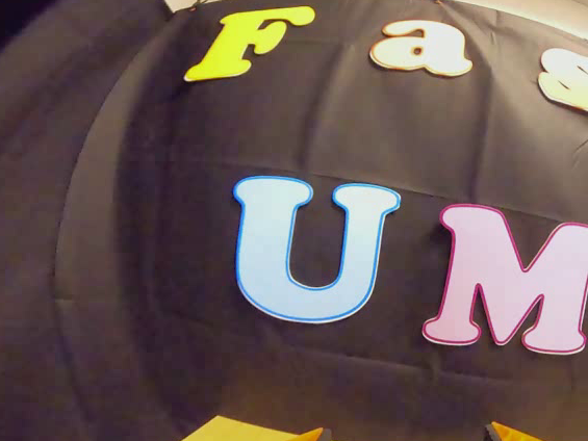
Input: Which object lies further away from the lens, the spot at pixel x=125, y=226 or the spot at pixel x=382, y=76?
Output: Looks like the spot at pixel x=125, y=226.
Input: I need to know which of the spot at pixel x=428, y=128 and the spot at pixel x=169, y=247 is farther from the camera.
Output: The more distant is the spot at pixel x=169, y=247.
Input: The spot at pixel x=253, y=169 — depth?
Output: Somewhere near 685 mm.
